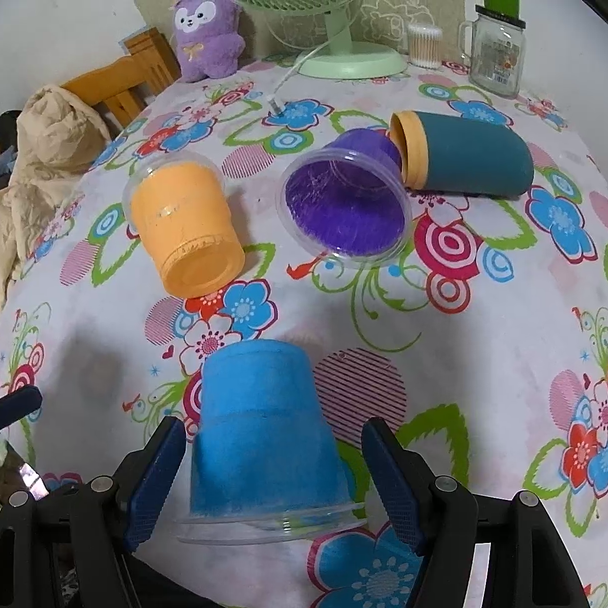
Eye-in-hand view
> A tool is carried from the purple cup @ 346,200 straight over to the teal cup @ 466,150. Does it head left or right in the picture?
right
> If a hand at the photo's centre retreats from the orange cup @ 185,235, does it go right or left?
right
> After turning the printed photo 360 degrees, which side of the orange cup @ 185,235 is the purple cup @ 346,200 on, left or right?
right
> Reading the image from its top edge downward, does the teal cup @ 466,150 come before the blue cup @ 263,431?
yes
